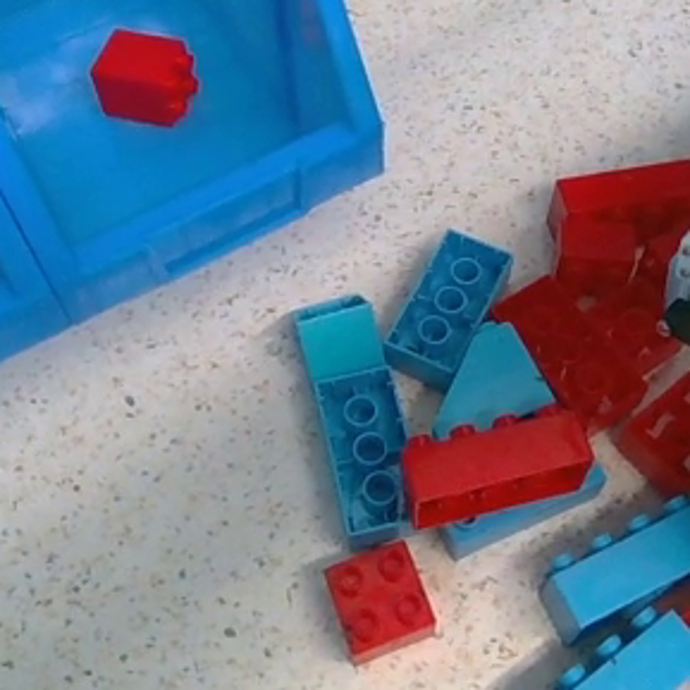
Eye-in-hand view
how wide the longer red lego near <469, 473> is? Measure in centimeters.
2.9 centimeters
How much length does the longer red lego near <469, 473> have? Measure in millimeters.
64 millimeters
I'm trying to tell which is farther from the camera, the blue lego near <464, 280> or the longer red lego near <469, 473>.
the blue lego
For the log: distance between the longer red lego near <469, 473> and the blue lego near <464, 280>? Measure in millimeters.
114 millimeters
